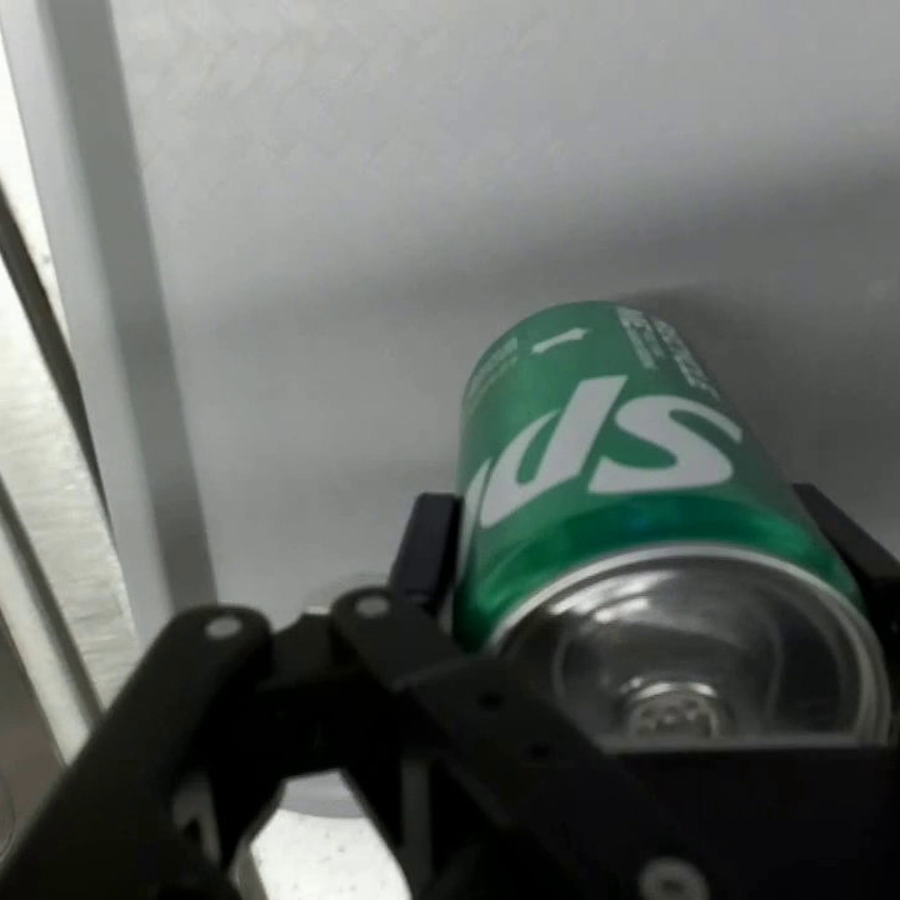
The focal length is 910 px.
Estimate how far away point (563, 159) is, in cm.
22.7
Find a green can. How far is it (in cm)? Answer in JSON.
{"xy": [656, 583], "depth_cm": 12.2}
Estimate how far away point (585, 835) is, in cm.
7.5
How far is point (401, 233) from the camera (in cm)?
23.3
